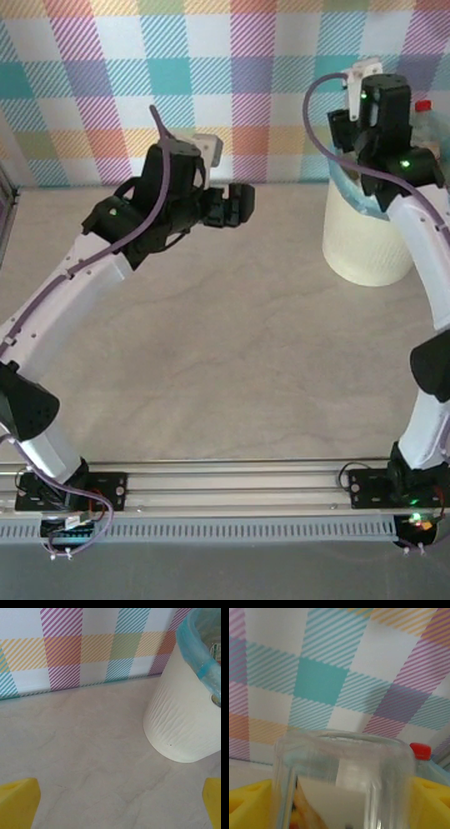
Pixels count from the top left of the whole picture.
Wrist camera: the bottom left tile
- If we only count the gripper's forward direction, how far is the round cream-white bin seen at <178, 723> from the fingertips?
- The round cream-white bin seen at <178, 723>: 269 millimetres.
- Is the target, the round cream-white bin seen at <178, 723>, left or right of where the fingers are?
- Right, that's it.
